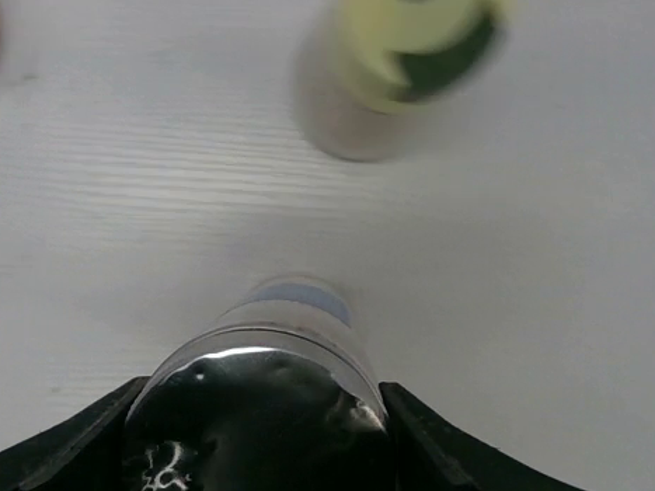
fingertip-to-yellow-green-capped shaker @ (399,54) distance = 9.9 cm.
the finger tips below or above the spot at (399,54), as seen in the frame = Below.
